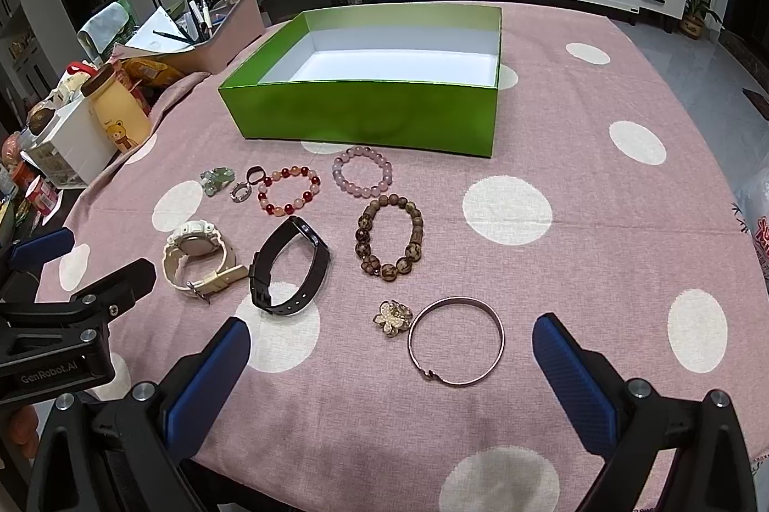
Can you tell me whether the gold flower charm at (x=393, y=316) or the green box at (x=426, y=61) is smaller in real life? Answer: The gold flower charm
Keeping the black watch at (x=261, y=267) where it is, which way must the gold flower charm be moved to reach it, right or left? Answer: Left
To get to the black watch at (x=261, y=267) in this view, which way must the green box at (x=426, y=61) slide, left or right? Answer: Left
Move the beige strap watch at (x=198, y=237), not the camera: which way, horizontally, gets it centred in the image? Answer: Right
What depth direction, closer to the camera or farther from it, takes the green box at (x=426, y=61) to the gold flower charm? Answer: Closer
